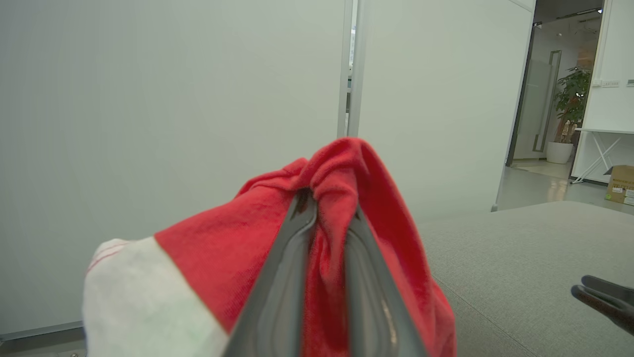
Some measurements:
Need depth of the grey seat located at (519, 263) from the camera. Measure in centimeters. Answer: 50.8 cm
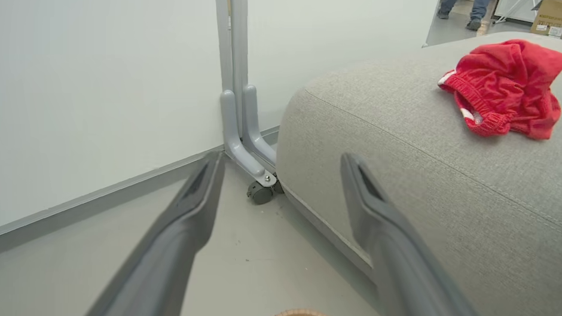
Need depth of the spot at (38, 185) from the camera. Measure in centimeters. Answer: 55.7 cm
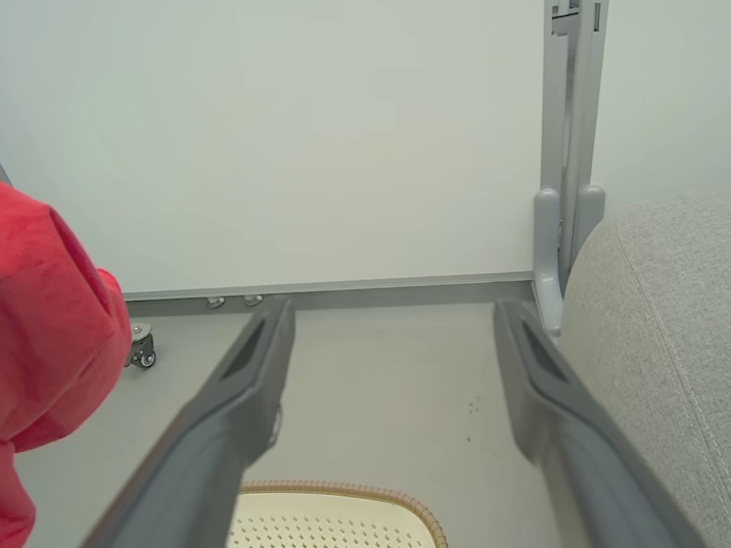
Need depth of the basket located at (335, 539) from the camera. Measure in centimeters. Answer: 54.0 cm
